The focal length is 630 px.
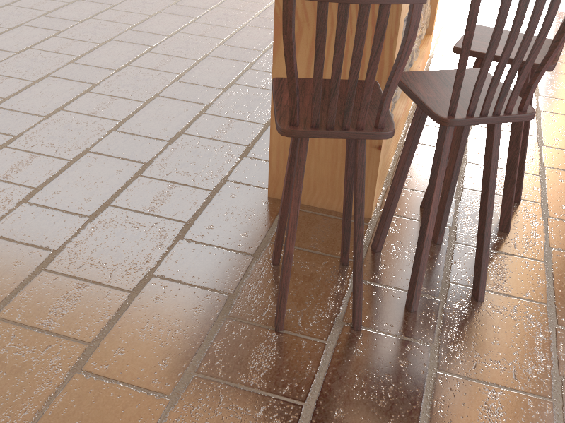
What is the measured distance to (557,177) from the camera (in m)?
3.48

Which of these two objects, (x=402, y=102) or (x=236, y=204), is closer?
(x=236, y=204)

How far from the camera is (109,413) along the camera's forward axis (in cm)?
208

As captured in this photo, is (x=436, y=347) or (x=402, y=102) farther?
(x=402, y=102)

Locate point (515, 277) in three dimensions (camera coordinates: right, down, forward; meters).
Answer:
(1.02, 0.29, 2.73)

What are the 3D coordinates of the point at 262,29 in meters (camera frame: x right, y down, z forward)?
(-0.17, -1.57, 5.37)

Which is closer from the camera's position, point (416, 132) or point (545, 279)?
point (416, 132)

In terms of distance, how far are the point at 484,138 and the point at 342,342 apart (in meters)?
2.03

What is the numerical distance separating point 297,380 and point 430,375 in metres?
0.48

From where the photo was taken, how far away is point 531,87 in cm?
208

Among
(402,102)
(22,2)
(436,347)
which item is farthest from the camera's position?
(22,2)

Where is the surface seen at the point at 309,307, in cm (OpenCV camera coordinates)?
(11, 39, 253)

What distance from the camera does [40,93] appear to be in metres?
4.09

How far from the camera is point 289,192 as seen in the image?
8.09ft

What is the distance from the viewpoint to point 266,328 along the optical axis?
2425 millimetres

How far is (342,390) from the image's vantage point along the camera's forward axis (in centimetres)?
219

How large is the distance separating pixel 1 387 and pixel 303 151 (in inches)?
50.7

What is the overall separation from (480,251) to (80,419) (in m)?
1.59

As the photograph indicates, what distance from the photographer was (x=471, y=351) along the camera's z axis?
7.75ft

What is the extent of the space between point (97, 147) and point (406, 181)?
1.72 metres

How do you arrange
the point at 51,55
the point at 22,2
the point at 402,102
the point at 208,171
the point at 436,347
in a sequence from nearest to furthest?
the point at 436,347
the point at 208,171
the point at 402,102
the point at 51,55
the point at 22,2

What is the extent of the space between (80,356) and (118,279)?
425mm

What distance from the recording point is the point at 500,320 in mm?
2510
